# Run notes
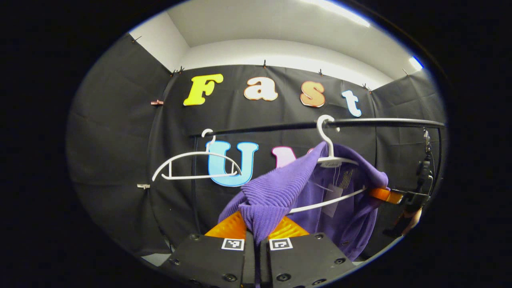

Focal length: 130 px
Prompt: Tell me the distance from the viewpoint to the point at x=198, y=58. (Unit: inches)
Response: roughly 51.7 inches

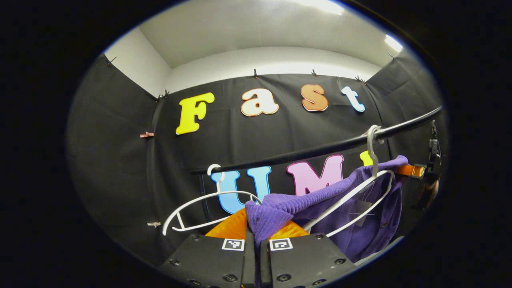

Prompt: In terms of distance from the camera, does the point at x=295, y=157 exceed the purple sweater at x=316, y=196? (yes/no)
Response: yes

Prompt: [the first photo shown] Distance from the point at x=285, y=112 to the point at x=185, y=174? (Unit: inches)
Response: roughly 31.9 inches

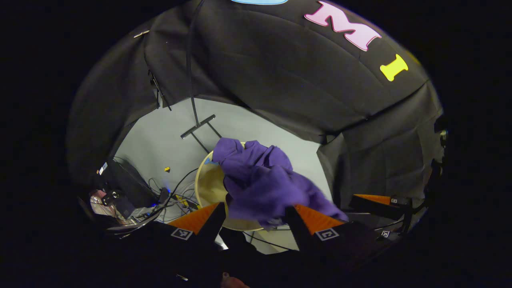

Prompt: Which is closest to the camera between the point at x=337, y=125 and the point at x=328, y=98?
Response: the point at x=328, y=98

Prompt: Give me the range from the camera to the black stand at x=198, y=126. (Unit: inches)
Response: roughly 29.1 inches

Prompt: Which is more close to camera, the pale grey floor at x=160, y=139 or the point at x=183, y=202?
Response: the point at x=183, y=202

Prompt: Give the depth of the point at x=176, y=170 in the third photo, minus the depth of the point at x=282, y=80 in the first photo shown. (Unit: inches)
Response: -8.0 inches

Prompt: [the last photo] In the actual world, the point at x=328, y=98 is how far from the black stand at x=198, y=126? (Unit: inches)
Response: roughly 30.6 inches

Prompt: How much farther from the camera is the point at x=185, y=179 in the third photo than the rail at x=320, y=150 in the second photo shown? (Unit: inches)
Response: 16.7 inches

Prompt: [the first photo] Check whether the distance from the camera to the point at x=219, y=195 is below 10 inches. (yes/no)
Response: no

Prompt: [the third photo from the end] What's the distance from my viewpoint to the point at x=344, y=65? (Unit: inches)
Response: roughly 39.1 inches

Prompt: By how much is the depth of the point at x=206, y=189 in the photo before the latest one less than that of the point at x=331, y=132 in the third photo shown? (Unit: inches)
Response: 6.1 inches

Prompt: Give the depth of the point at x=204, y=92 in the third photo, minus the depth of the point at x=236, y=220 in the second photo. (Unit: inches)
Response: 25.3 inches

